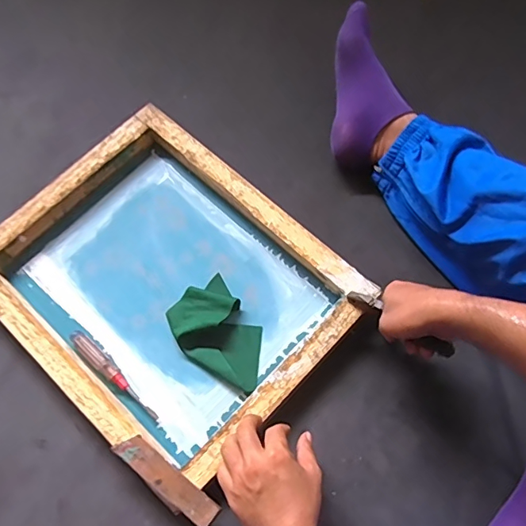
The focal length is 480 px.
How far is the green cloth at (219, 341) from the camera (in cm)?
65.8
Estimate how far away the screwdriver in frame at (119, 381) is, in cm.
66.1
